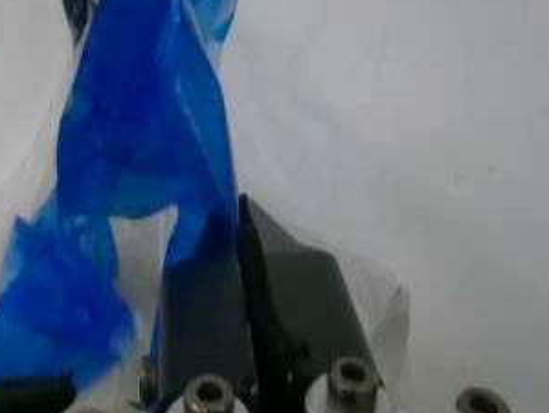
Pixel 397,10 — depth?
Around 395 millimetres
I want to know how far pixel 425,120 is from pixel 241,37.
Around 126 millimetres
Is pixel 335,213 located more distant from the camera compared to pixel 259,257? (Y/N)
Y
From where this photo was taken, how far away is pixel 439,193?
Around 417 millimetres
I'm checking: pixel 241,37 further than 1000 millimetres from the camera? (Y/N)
N
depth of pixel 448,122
Around 408 millimetres
